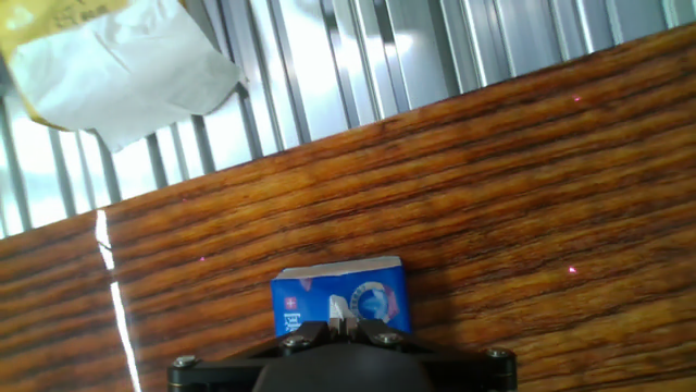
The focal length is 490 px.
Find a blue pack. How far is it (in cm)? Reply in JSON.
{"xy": [351, 289], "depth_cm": 33.2}
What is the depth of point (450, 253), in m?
0.371
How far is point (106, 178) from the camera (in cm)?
39.5
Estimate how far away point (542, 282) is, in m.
0.365
